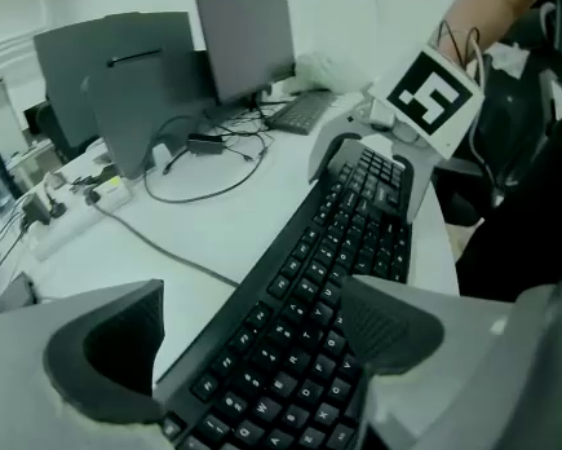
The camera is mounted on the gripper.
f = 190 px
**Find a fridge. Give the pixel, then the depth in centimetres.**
This image doesn't seem to have a fridge in it.

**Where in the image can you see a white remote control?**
I can't spot any white remote control.

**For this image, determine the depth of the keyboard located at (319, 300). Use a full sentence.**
The estimated depth of the keyboard located at (319, 300) from the camera is 13.3 centimeters.

